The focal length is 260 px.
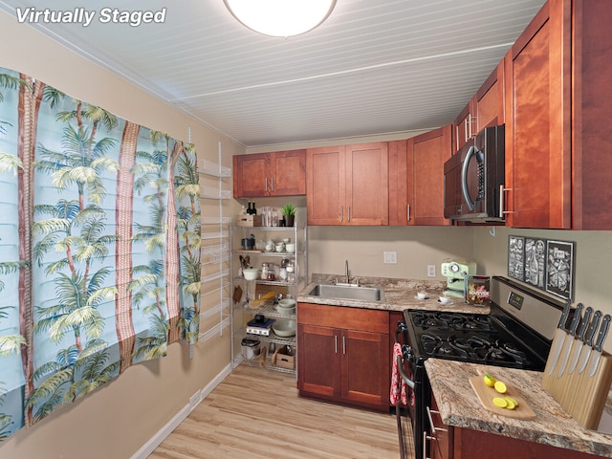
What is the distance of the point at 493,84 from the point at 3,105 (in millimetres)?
2169

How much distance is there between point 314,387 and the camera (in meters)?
2.28

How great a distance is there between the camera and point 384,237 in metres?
2.73

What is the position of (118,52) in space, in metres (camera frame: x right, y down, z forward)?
(-0.99, -0.94, 1.39)

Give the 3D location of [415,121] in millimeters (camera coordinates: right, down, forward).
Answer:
(994, -977, 2385)

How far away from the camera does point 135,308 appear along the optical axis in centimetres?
162

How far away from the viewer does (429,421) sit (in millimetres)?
1221

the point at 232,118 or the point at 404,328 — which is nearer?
the point at 404,328

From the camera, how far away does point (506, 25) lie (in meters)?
1.21

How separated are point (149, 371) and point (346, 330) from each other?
1.46 metres

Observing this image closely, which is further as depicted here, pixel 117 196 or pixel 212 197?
pixel 212 197

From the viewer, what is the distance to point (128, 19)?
1.17m

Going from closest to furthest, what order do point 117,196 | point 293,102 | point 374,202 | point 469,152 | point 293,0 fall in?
point 293,0 < point 469,152 < point 117,196 < point 293,102 < point 374,202

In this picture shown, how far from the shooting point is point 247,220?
270 cm

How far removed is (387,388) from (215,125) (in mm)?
2702

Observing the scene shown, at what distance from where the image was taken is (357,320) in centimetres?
215

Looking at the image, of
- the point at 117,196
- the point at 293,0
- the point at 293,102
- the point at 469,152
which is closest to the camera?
the point at 293,0

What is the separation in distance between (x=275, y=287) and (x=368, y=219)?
52.3 inches

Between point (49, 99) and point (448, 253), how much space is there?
9.90 ft

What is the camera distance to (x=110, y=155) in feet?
4.84

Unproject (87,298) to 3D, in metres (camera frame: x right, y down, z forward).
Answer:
(-1.13, 0.36, 1.36)

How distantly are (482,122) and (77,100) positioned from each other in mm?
2120

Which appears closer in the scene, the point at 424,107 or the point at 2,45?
the point at 2,45
